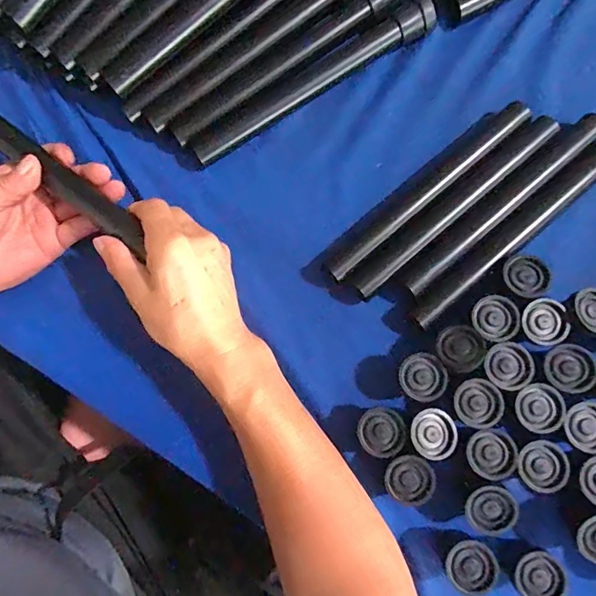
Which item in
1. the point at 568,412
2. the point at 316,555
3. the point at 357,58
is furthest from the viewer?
the point at 357,58

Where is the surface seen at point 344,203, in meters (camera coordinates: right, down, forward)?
(0.042, -0.085, 0.383)

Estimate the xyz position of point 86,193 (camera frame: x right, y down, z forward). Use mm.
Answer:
(-177, -88, 356)

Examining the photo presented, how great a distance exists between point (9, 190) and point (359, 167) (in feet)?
0.93

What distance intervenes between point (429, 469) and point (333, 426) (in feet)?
0.26

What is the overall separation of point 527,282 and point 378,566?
23.0 cm

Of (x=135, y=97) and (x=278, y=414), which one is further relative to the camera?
(x=135, y=97)

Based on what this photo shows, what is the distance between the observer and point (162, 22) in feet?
1.23

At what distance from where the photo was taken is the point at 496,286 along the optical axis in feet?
1.11

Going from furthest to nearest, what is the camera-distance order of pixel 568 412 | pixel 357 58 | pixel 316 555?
1. pixel 357 58
2. pixel 568 412
3. pixel 316 555

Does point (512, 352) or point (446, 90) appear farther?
point (446, 90)

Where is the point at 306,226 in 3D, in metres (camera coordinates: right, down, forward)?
(0.008, -0.064, 0.381)

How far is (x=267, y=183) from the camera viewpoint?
1.269 ft

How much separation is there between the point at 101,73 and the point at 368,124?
24.3 centimetres

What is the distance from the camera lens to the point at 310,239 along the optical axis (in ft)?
1.24

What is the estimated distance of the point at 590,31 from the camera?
393mm

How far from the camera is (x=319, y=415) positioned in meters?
0.35

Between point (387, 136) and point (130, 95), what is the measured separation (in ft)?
0.77

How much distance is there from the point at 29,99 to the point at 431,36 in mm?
397

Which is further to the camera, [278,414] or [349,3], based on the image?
[349,3]

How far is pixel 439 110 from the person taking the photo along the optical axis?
1.279 feet

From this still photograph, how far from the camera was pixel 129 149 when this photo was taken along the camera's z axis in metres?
0.40

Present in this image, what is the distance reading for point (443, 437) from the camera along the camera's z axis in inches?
12.37
